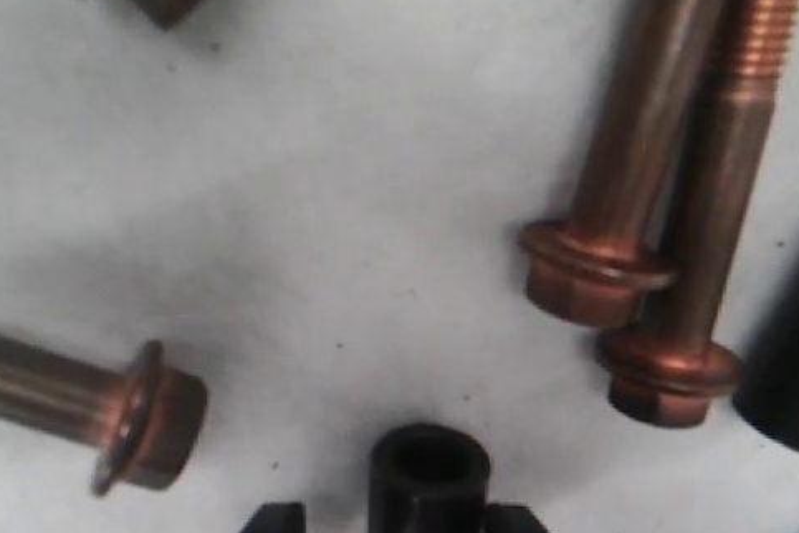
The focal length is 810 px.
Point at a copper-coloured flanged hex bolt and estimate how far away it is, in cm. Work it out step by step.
Location: (664, 361)
Opposite edges: (659, 424), (723, 27)
Apparent size = sqrt((723 - 659)**2 + (424 - 27)**2) = 402 px
Actual size ~ 5.2 cm
Distance from the camera = focal length * actual size / apparent size = 810 * 5.2 / 402 = 10.5 cm
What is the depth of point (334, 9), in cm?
9.2
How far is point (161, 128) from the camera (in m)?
0.10
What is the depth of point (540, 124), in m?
0.10
